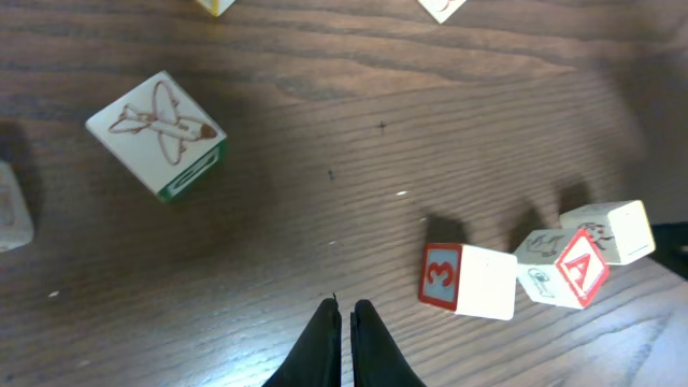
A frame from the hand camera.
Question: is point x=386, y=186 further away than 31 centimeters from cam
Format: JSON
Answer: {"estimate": false}

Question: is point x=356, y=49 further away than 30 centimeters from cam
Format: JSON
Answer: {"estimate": false}

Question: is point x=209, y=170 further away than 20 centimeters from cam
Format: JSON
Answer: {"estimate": false}

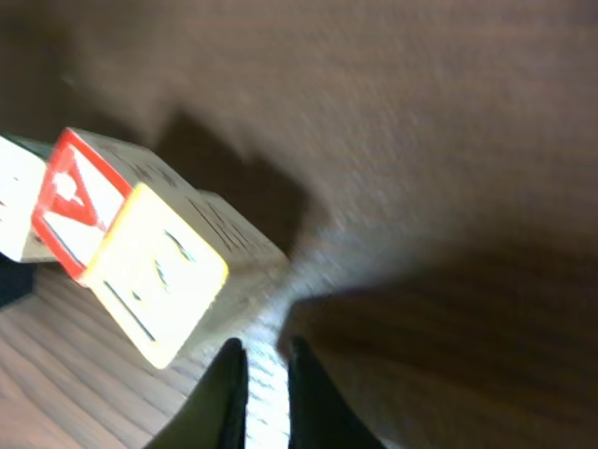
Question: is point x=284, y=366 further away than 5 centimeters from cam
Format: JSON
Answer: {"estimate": true}

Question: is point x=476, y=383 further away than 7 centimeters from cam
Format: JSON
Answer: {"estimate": true}

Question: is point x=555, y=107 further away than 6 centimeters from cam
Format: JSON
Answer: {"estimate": true}

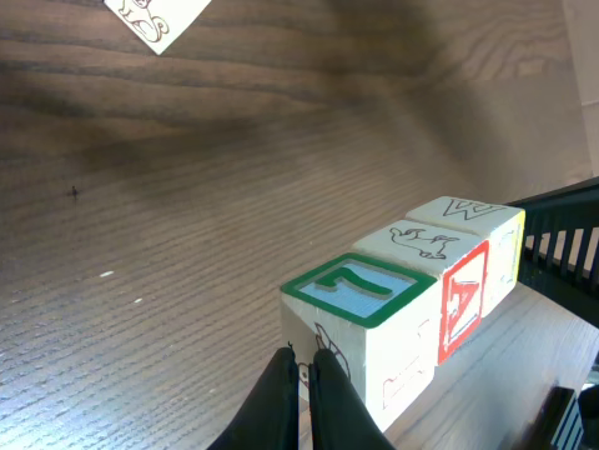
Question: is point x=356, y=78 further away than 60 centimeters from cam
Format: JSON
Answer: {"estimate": false}

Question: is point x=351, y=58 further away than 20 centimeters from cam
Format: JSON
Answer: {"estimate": true}

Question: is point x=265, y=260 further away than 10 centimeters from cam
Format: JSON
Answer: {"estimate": true}

